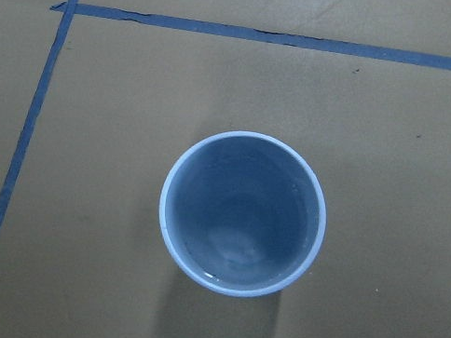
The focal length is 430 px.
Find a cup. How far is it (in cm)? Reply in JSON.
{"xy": [242, 208], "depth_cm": 29.3}
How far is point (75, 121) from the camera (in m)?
0.341
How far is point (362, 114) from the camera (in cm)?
31.3
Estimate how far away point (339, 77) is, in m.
0.323
